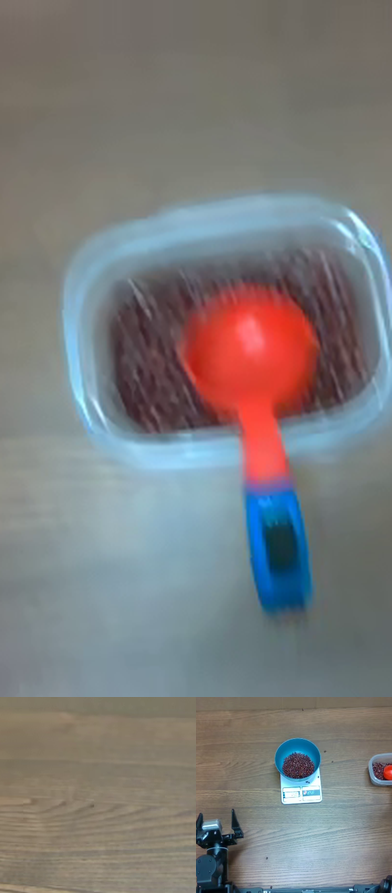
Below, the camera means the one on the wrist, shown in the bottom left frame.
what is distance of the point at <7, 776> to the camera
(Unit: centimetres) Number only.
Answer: 43.7
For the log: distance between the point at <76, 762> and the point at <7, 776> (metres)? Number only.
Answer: 0.093
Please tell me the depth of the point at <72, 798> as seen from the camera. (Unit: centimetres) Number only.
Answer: 40.8
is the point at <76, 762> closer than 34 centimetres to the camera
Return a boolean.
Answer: false
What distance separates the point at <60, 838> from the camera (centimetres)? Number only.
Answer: 35.4
